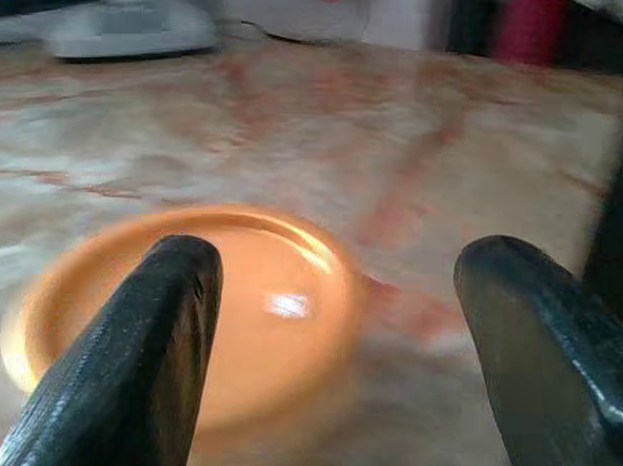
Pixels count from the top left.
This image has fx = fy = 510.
Farther one, point (413, 276) or point (469, 326)? Format: JSON
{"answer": "point (413, 276)"}

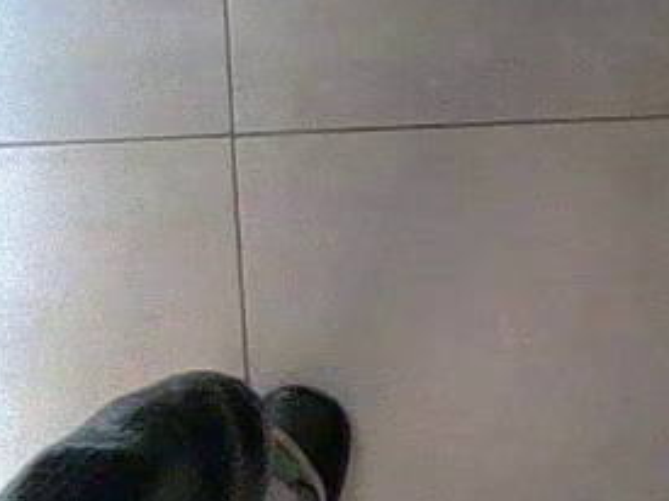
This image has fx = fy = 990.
Farther one, point (667, 361) or point (244, 448)? Format: JSON
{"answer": "point (667, 361)"}

